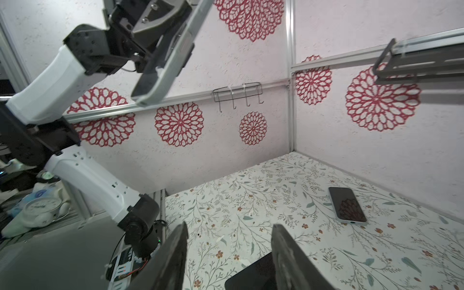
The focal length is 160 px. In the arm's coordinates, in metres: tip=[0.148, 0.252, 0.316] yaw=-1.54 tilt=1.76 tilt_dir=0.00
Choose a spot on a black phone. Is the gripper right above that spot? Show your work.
Black phone: at (253, 276)
Going straight down, the gripper lands: below the image
Error right in the image ≈ 0.006 m
Error up in the image ≈ 0.186 m
Image right, in the arm's axes = (cos(yaw), sin(yaw)) = (cos(-1.54), sin(-1.54)) = (0.031, -1.000)
Image up, in the arm's axes = (-sin(yaw), cos(yaw)) = (1.000, 0.031)
Move = error right × image right + error up × image up = 0.006 × (0.031, -1.000) + 0.186 × (1.000, 0.031) = (0.186, 0.000) m
Goal = tip + move = (0.148, 0.252) + (0.186, 0.000) = (0.334, 0.252) m
Distance to move = √(0.186² + 0.000²) = 0.186 m
Lined up (within 0.02 m)? 0.186 ≥ 0.02, so no
